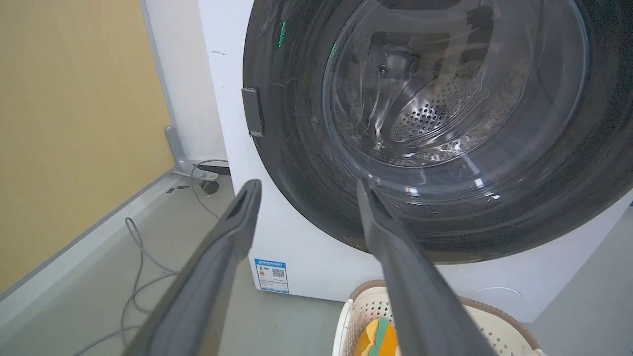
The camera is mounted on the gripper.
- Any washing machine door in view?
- Yes.
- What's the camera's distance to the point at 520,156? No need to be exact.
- 33 centimeters.
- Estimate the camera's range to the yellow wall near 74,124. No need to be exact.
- 63 centimeters.
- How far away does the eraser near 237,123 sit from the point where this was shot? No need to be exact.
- Can't see any eraser.
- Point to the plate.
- Not in the image.
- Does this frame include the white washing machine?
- Yes.
